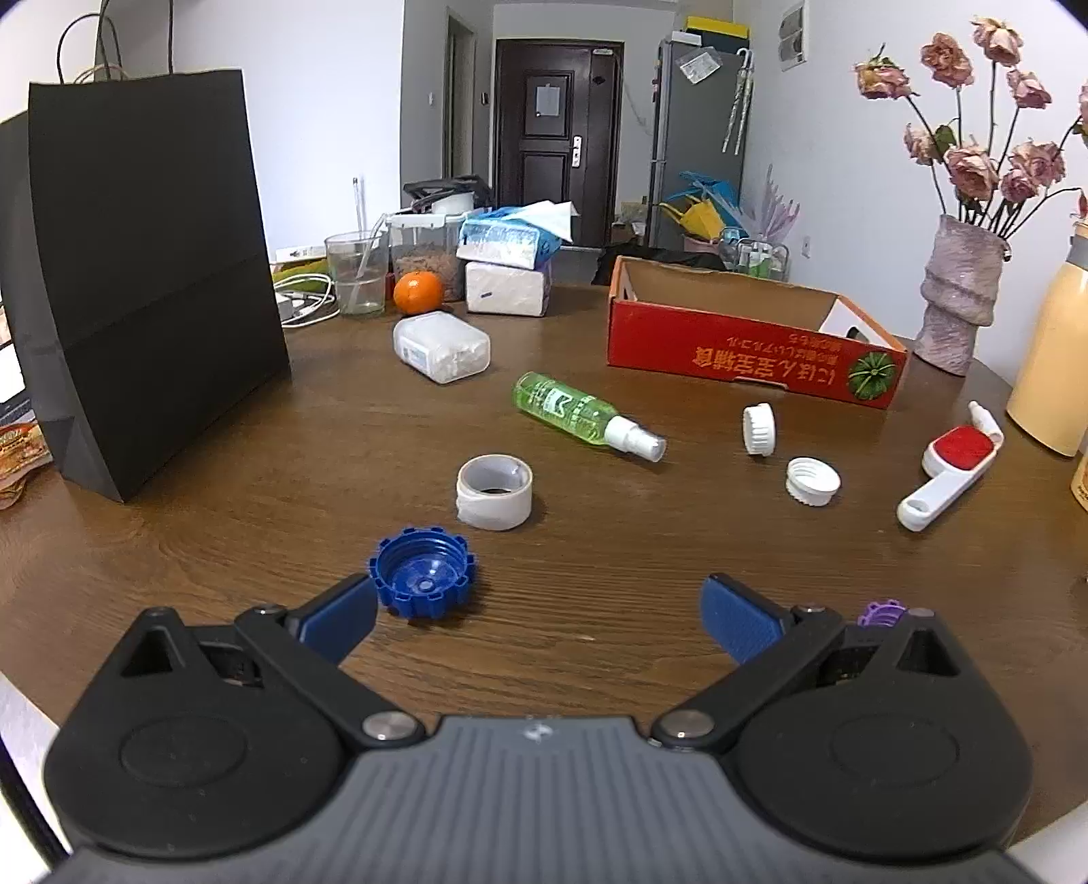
Q1. Which side of the frame, left or right, holds the purple cap at 882,612?
A1. right

Q2. Viewing this photo the right way up, on which side of the purple cap at 882,612 does the blue cap at 421,569 appear: left or right?
A2. left

